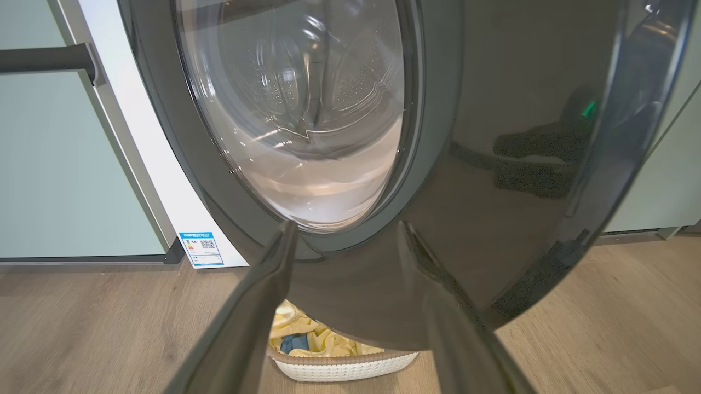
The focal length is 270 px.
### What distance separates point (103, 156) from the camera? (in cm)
roughly 42 centimeters

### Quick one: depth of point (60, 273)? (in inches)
roughly 24 inches

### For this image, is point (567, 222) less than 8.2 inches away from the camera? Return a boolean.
true

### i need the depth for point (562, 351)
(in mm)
roughly 530 millimeters

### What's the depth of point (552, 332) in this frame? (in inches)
roughly 22 inches

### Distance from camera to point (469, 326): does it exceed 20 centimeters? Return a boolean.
false

